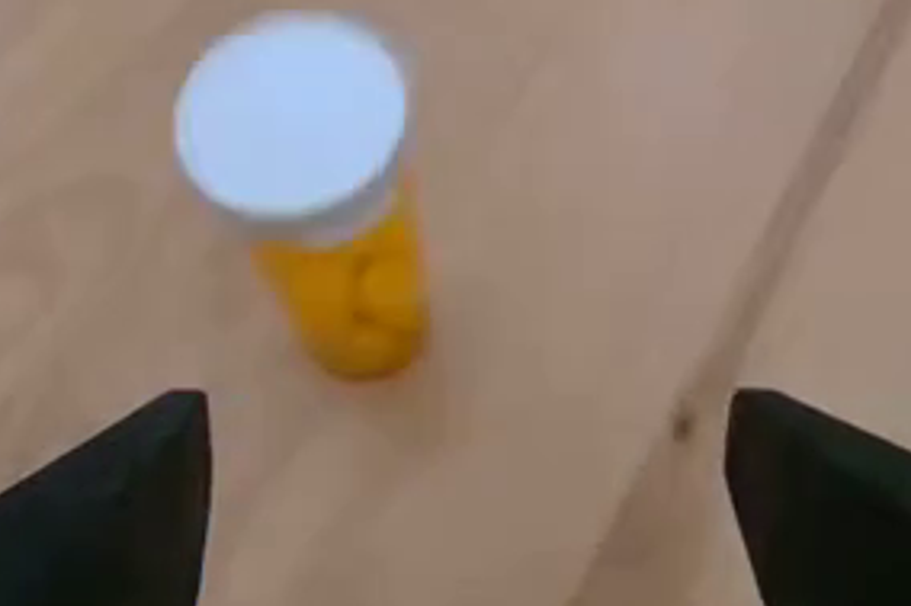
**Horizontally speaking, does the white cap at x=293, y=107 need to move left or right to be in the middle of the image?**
Right.

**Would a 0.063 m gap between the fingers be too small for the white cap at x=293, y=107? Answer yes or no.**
No.

